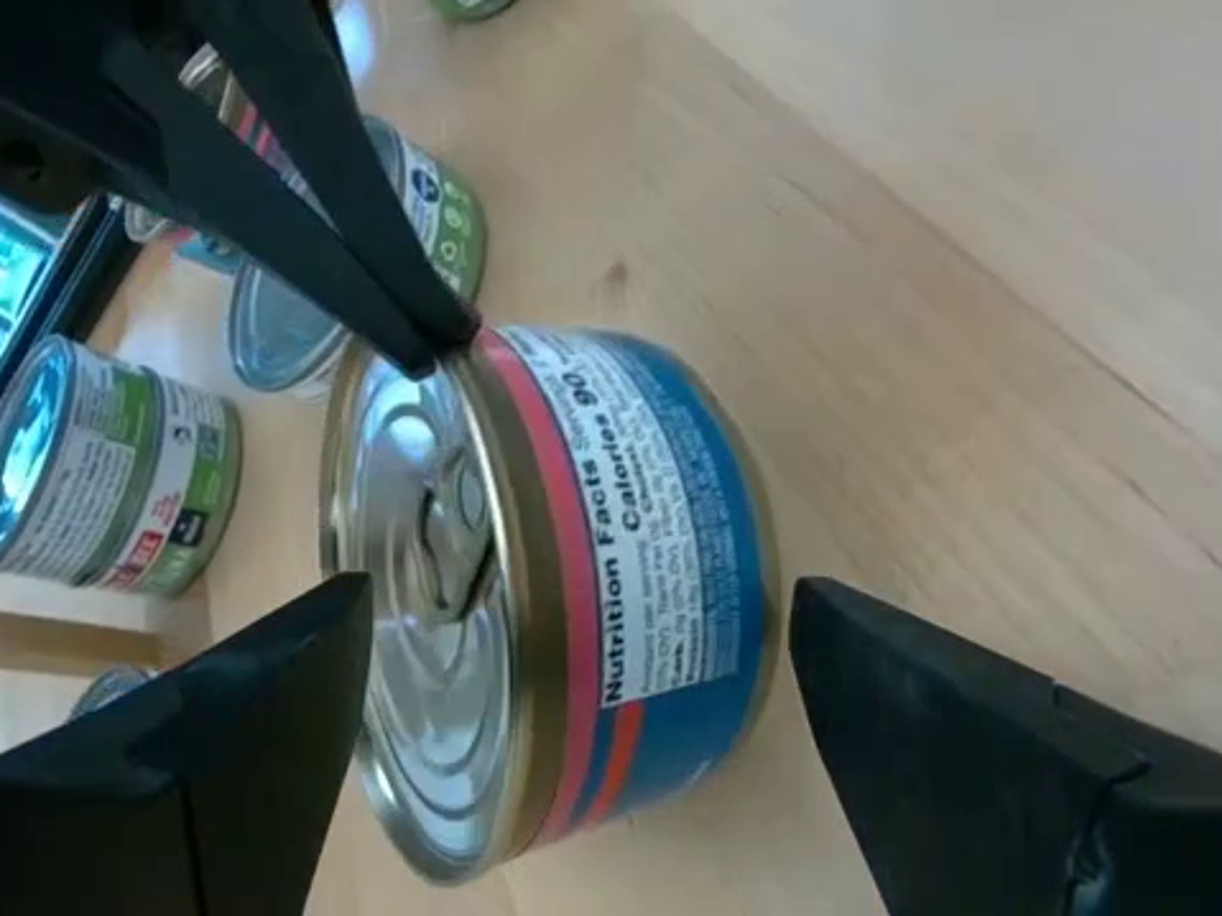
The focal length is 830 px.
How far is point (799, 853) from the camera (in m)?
0.124
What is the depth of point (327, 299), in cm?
9.8
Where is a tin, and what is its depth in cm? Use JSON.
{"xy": [542, 496], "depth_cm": 9.2}
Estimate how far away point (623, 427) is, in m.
0.101
